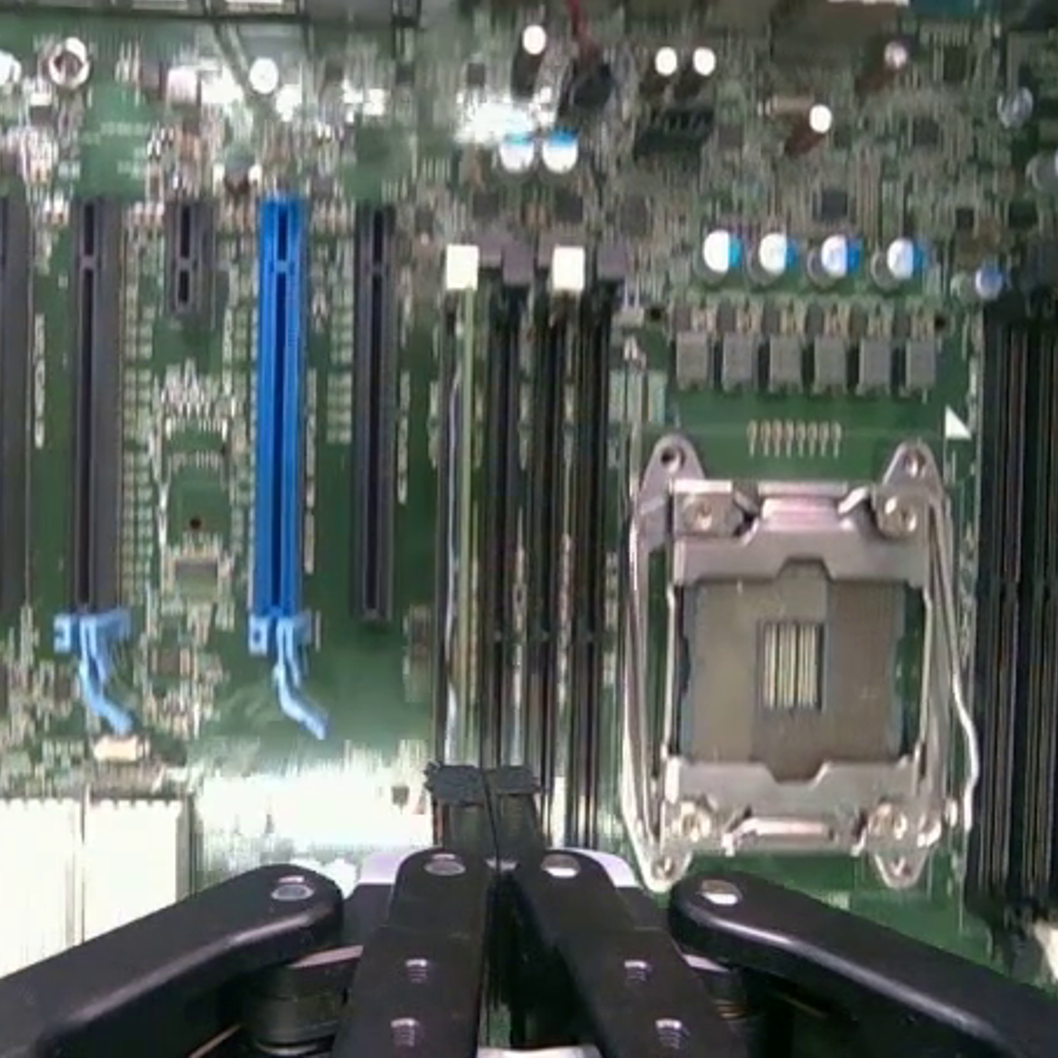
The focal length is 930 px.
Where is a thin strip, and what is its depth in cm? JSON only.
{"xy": [452, 523], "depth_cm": 21.0}
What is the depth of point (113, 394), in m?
0.21
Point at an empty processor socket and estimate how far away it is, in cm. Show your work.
Position in the image: (797, 649)
Edge pixels: (797, 481), (797, 853)
Apparent size = 853 - 481 = 372 px
Real size: about 8.5 cm
Distance = focal length * real size / apparent size = 930 * 8.5 / 372 = 21.2 cm
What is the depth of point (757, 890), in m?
0.10
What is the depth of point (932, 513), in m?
0.21
